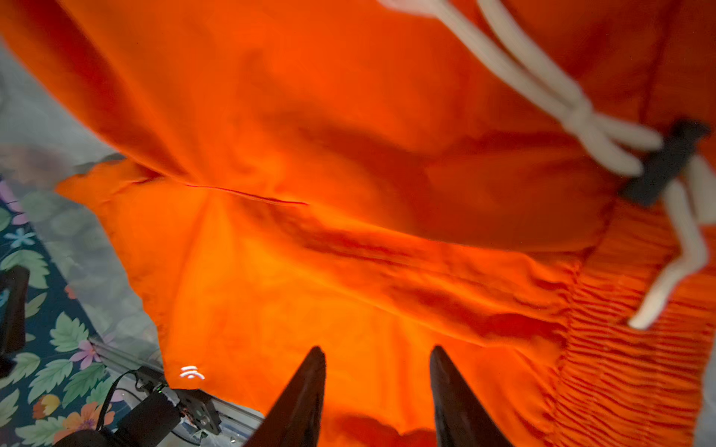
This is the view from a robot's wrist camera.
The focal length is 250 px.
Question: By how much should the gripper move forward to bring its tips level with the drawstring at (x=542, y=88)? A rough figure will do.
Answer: roughly 4 cm

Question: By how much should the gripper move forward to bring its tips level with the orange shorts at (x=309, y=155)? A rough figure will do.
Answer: roughly 7 cm

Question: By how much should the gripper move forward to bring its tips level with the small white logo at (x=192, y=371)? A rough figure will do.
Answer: roughly 14 cm

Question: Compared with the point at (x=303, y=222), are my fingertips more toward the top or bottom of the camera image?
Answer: bottom

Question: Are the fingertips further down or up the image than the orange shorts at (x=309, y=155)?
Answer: down

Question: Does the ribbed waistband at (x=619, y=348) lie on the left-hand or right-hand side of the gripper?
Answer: right

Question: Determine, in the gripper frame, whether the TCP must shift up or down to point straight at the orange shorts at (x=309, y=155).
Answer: up

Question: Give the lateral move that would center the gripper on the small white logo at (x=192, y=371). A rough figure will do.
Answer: left: 23 cm

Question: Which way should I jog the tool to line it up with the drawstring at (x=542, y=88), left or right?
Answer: right

